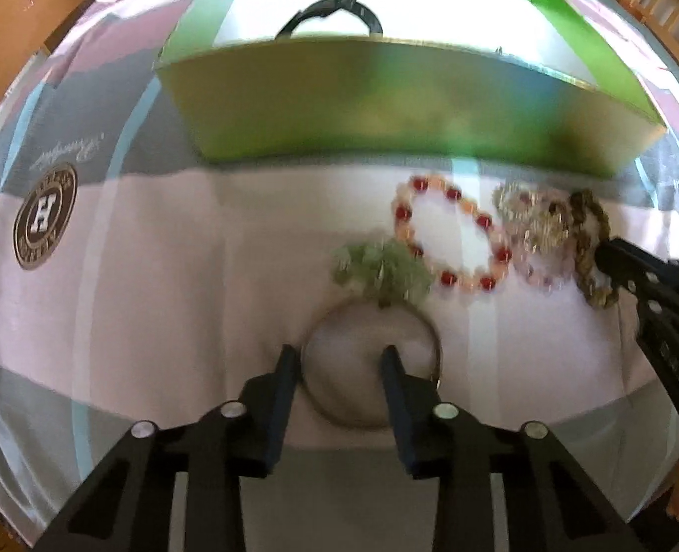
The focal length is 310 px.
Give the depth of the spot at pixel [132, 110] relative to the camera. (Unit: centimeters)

16.2 centimeters

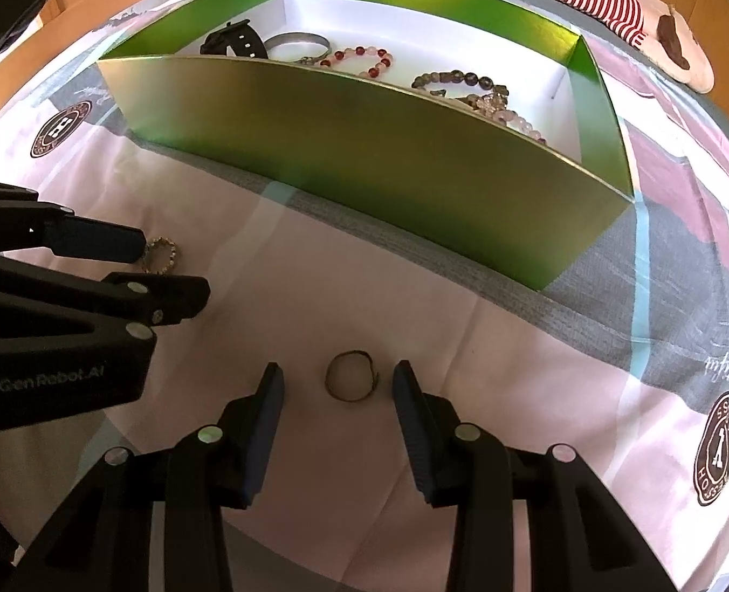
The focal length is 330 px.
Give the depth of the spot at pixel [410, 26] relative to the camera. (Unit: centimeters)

21.7 centimeters

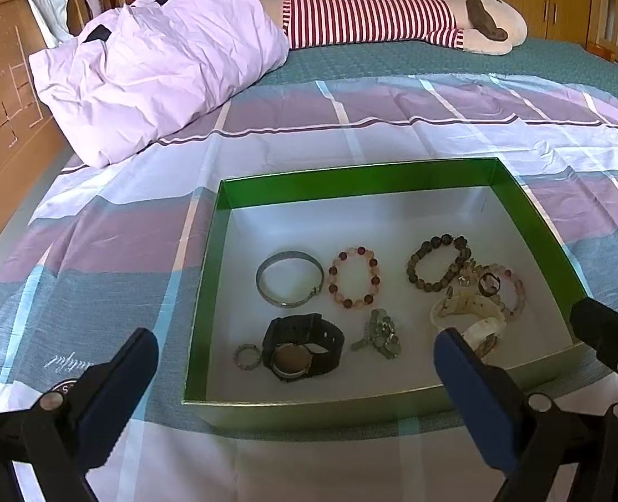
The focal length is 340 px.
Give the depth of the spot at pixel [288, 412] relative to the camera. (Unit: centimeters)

18.2 centimeters

